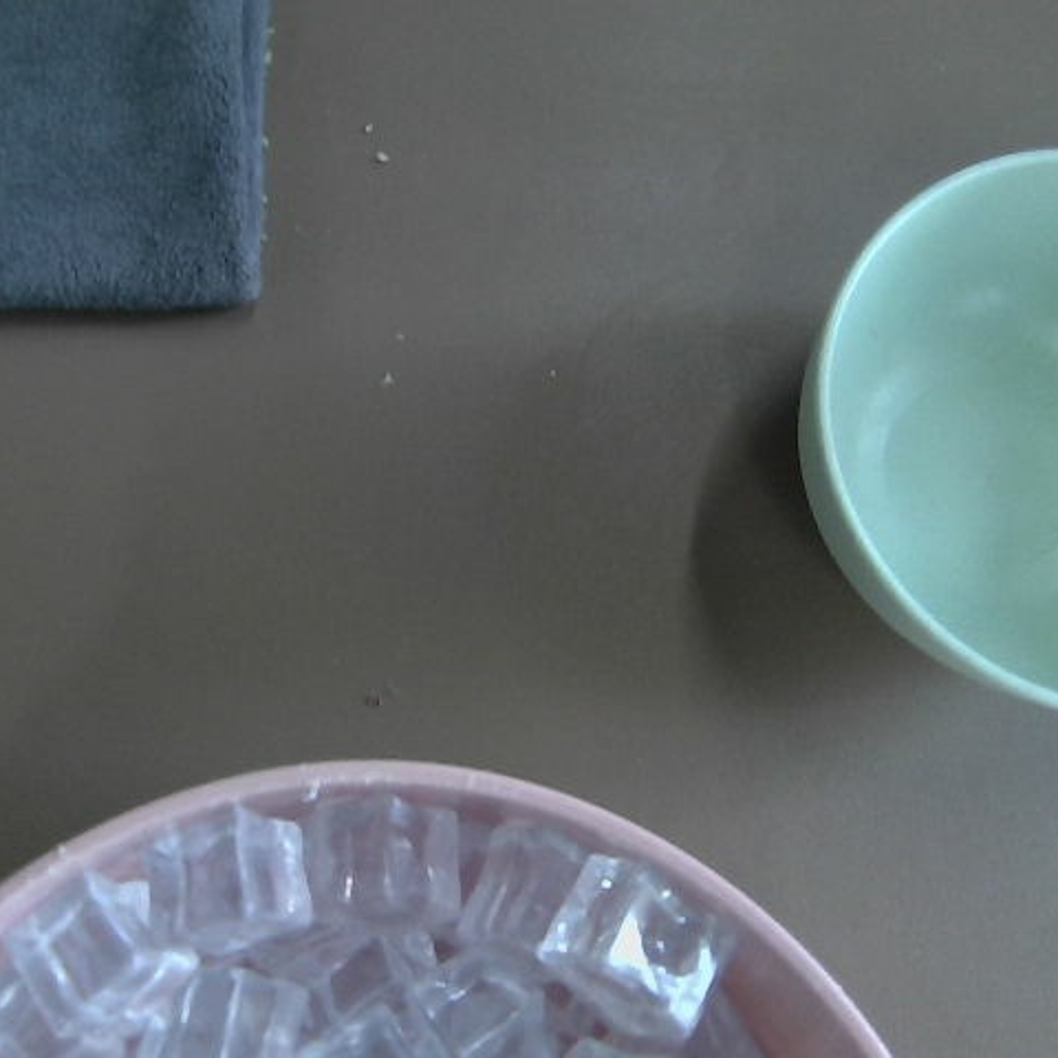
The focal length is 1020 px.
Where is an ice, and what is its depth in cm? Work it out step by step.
Position in the image: (228, 876)
Endpoints: (152, 906), (303, 857)
Size in pixels = √((303 − 152)² + (906 − 857)²) = 159 px
True size ≈ 2.8 cm
Depth = focal length × true size / size in pixels = 1020 × 2.8 / 159 = 18.0 cm
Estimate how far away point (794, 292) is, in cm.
29.5
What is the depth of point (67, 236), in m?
0.279
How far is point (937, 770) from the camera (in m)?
0.271
